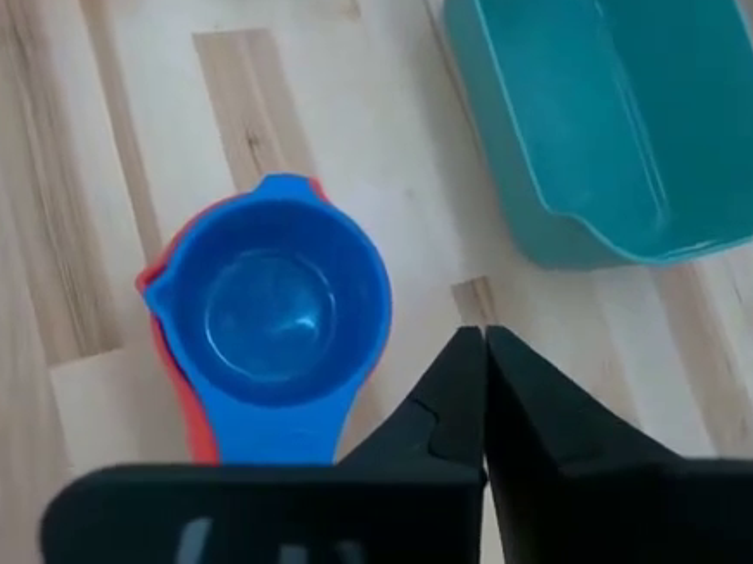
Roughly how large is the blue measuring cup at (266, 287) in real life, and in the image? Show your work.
True size ≈ 9.5 cm
Edges: (227, 201), (338, 440)
Apparent size = √((338 - 227)² + (440 - 201)²) = 264 px
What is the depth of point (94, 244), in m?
0.231
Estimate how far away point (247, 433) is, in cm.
18.7
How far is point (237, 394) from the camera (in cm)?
19.4
